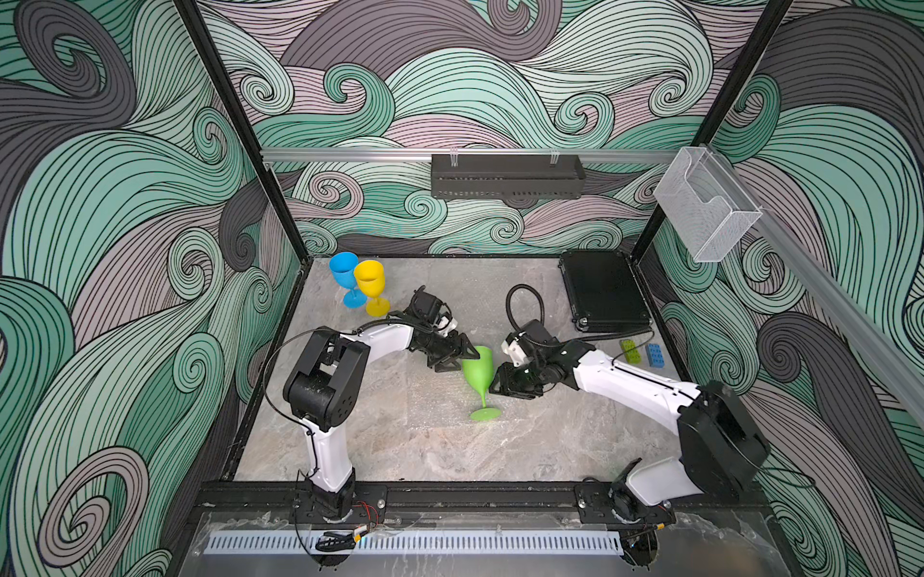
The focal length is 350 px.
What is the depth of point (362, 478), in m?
0.788
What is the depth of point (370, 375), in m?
0.947
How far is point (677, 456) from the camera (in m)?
0.519
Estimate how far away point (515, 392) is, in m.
0.744
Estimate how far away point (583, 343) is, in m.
0.642
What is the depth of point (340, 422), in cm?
52.7
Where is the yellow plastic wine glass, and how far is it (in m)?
(369, 274), 1.020 m
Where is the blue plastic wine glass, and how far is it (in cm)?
(343, 265), 99.2 cm
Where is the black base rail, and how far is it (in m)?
(483, 496), 0.764 m
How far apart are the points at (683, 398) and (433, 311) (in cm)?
50.8
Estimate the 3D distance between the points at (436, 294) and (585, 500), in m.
0.661
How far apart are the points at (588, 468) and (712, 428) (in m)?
0.445
